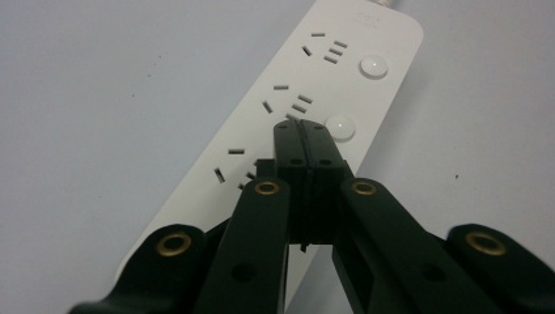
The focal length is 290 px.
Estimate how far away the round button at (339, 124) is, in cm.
14.5
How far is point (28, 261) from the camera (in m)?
0.149
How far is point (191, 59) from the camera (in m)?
0.200
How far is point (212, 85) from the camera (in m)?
0.189
